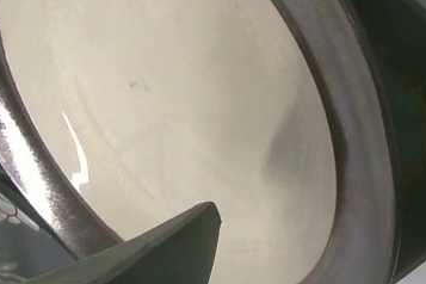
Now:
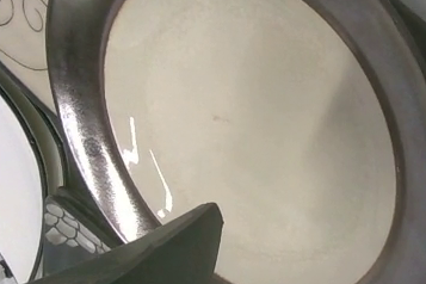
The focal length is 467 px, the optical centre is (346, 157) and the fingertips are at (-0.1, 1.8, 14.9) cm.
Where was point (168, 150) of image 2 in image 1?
[87, 122]
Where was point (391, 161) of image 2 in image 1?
[331, 151]
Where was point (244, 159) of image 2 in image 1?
[170, 133]
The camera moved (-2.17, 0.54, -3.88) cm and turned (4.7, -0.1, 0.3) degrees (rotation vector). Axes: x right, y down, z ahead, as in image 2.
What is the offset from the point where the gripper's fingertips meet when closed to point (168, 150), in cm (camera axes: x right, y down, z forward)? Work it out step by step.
Match in image 1: (87, 122)
Lens distortion: small
Without the rotation = (87, 122) rotated by (-4.7, 0.1, -0.3) degrees = (89, 162)
Disparity in x = 89 − 168 = -79 px
Pixels from centre = 89 − 346 = -257 px
Depth = (focal length × move right − pixels from centre × move ahead) ÷ disparity = (467 × (-2.17) − (-257) × (-3.88)) ÷ (-79) = (-1013.39 − 997.16) ÷ (-79) = -2010.55 ÷ (-79) = 25.4 cm
Right of the camera = (x − centre x) × depth ÷ focal length = (168 − 346) × 25.4 ÷ 467 = -9.7 cm
Down from the camera = (y − centre y) × depth ÷ focal length = (150 − 157) × 25.4 ÷ 467 = -0.4 cm
Offset = (right, down, depth) − fingertips = (-9.7, -0.4, 25.4) − (-0.1, 1.8, 14.9) = (-9.6, -2.2, 10.5) cm
Between the fingers? no
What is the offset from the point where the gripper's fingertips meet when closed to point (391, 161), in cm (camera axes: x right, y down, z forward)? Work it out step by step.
Match in image 1: (331, 151)
Lens distortion: small
Without the rotation = (331, 151) rotated by (-4.7, 0.1, -0.3) degrees = (332, 189)
Disparity in x = 332 − 391 = -59 px
Pixels from centre = 332 − 346 = -14 px
Depth = (focal length × move right − pixels from centre × move ahead) ÷ disparity = (467 × (-2.17) − (-14) × (-3.88)) ÷ (-59) = (-1013.39 − 54.32) ÷ (-59) = -1067.71 ÷ (-59) = 18.1 cm
Right of the camera = (x − centre x) × depth ÷ focal length = (391 − 346) × 18.1 ÷ 467 = 1.7 cm
Down from the camera = (y − centre y) × depth ÷ focal length = (161 − 157) × 18.1 ÷ 467 = 0.2 cm
Offset = (right, down, depth) − fingertips = (1.7, 0.2, 18.1) − (-0.1, 1.8, 14.9) = (1.8, -1.6, 3.2) cm
Between the fingers? no
